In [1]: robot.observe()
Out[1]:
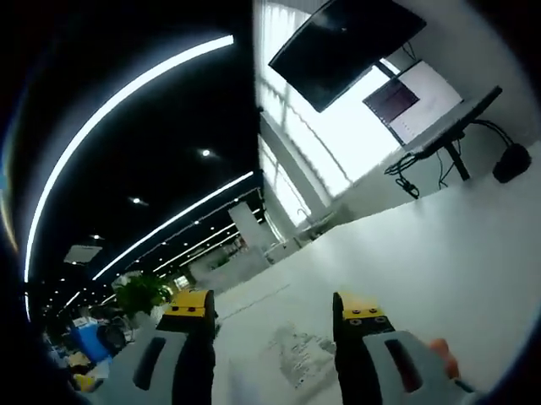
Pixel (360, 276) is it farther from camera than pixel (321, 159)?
No
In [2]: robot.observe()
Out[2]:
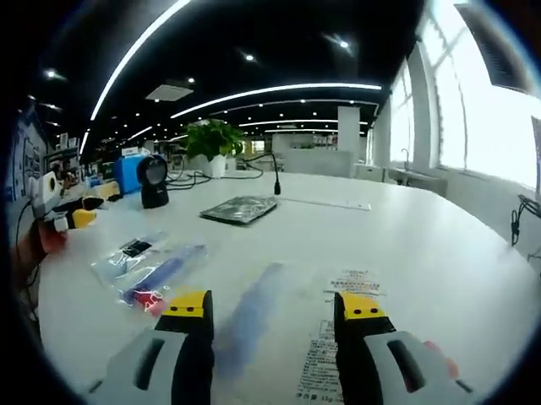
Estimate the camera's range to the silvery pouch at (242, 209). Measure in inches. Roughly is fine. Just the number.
14
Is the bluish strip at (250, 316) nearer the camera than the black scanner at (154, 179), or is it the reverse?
bluish strip
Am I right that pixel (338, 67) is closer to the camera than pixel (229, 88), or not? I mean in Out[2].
Yes
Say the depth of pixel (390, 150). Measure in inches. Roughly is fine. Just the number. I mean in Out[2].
128
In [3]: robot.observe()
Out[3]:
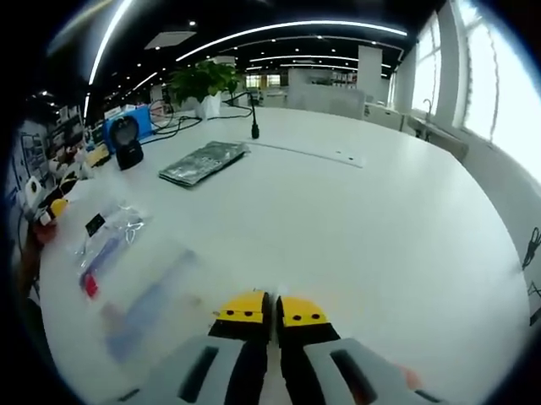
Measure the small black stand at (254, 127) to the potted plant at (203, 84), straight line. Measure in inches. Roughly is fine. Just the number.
20
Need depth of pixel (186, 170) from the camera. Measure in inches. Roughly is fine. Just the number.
11
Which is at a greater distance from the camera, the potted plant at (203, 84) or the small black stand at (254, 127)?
potted plant
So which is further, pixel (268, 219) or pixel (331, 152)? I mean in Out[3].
pixel (331, 152)
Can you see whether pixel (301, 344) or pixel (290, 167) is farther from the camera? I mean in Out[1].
pixel (290, 167)
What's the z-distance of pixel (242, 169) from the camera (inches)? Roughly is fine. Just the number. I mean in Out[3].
11
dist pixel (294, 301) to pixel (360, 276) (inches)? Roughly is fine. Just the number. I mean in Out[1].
6
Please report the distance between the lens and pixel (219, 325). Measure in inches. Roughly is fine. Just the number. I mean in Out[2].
4
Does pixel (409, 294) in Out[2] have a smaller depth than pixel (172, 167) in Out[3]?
Yes
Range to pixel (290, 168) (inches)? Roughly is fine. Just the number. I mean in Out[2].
46
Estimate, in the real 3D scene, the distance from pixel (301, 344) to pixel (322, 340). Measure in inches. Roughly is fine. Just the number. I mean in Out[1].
1
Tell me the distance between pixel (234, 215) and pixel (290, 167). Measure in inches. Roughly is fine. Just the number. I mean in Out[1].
126
